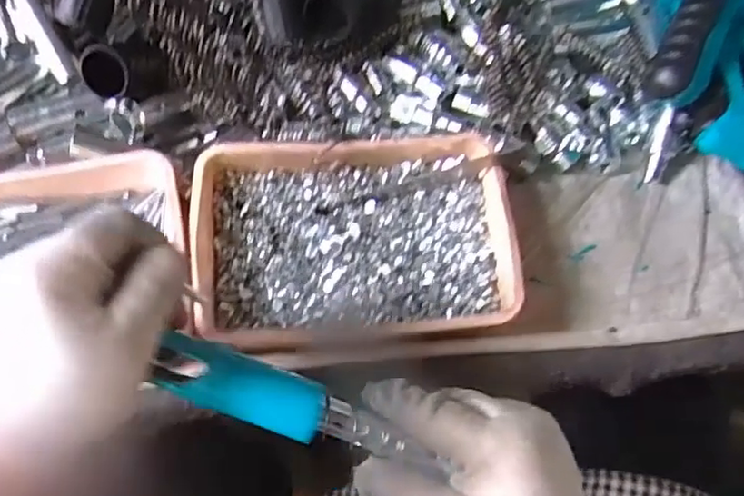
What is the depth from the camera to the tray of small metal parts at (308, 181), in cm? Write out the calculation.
Opposite edges: (189, 251), (518, 238)
True size across the view ≈ 21.7 cm
Size in the image = sqrt((518 - 189)^2 + (251 - 238)^2) = 329 px
Focal length ≈ 610 px
Distance from the camera = focal length * true size / size in the image = 610 * 21.7 / 329 = 40.2 cm
